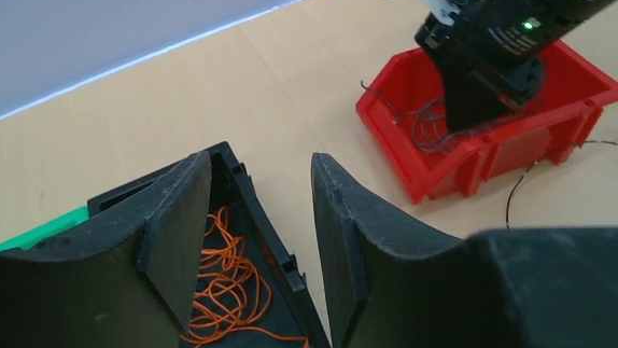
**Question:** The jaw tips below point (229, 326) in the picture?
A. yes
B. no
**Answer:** B

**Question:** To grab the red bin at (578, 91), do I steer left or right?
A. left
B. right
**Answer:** B

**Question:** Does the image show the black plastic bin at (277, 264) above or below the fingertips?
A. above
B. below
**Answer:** B

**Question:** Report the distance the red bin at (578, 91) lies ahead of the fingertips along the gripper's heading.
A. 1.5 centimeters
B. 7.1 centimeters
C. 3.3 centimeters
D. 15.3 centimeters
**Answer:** D

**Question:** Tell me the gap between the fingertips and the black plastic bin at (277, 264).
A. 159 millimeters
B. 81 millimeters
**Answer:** A

